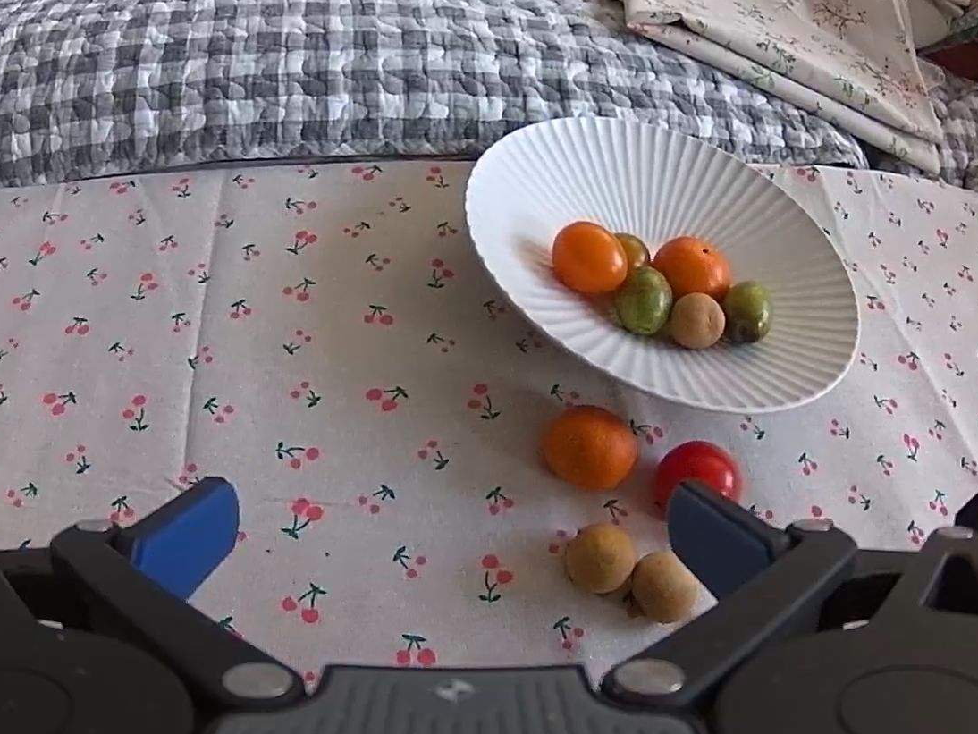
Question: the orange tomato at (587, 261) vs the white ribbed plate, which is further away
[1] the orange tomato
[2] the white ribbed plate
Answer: [2]

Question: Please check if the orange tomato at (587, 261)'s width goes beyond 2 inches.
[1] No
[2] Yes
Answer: [1]

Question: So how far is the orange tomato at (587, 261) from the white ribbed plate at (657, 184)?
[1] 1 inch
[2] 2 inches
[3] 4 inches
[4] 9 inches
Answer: [3]

